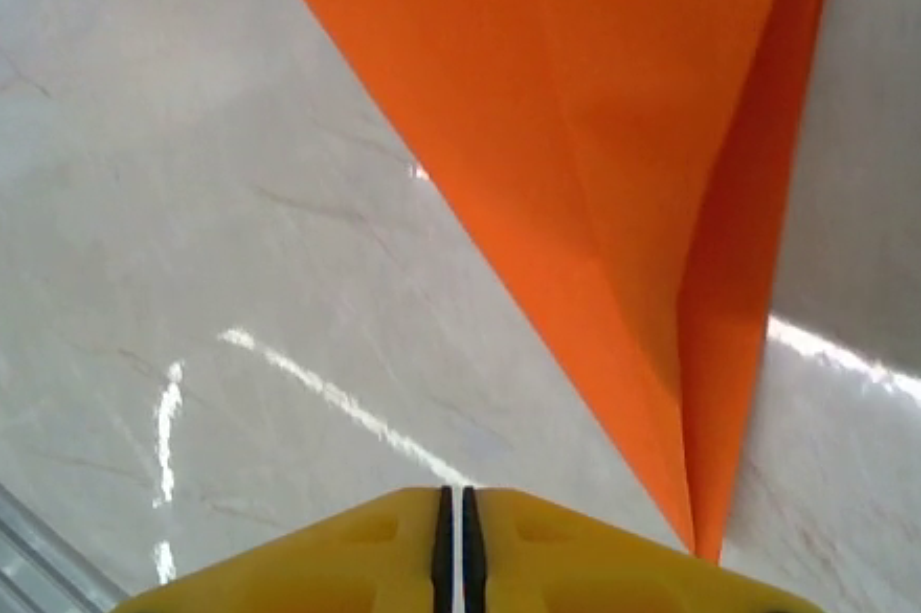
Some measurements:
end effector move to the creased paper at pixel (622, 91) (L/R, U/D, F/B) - right: 23 millimetres, up: 38 millimetres and forward: 42 millimetres
